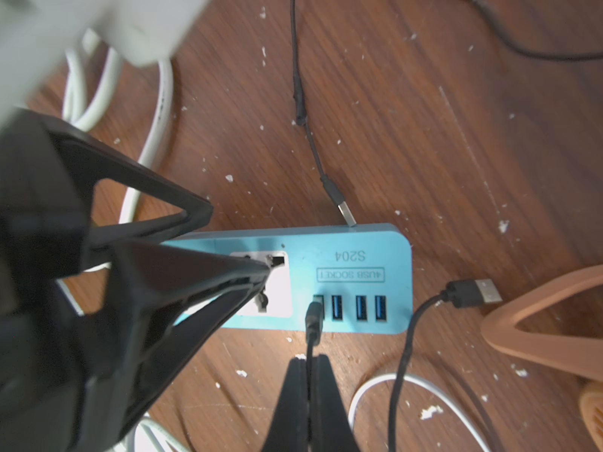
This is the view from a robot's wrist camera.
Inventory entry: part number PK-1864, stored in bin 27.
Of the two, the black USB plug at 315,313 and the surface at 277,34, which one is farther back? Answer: The surface at 277,34.
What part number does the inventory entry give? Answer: PK-1864
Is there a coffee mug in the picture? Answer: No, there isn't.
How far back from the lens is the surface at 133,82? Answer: 6.8 inches.
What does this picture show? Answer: A black gripper reaches over a light blue power strip with USB sockets on a worn brown wooden surface, with black and white cables and part of an orange object around it.
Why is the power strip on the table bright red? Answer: The power strip is actually light blue, not red.
